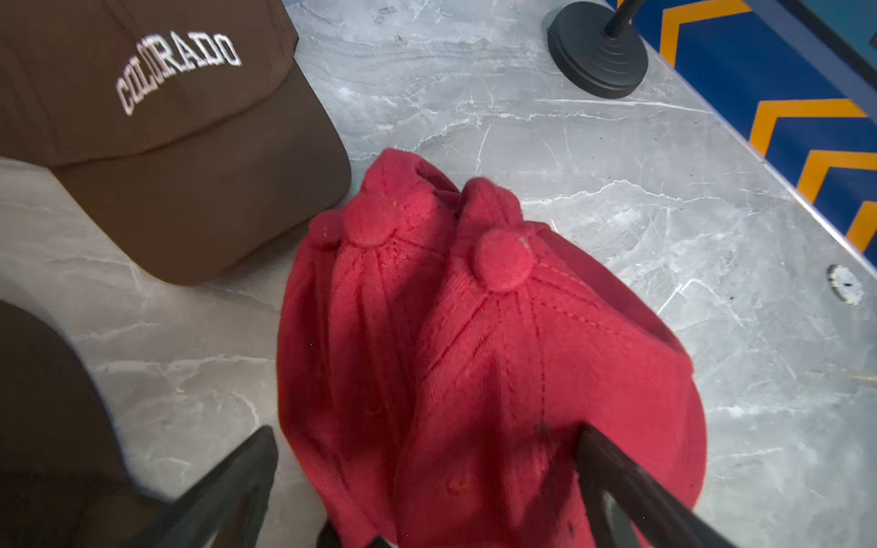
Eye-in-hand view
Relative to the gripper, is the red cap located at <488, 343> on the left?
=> Nope.
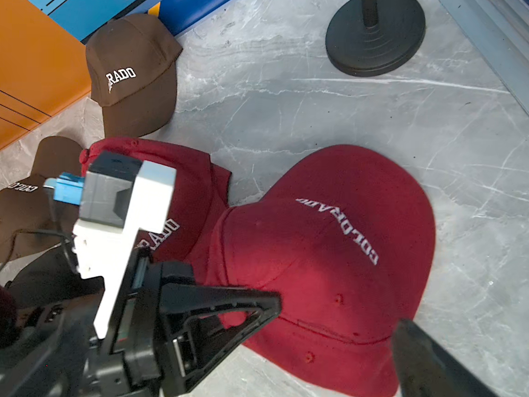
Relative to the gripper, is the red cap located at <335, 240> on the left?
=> Nope.
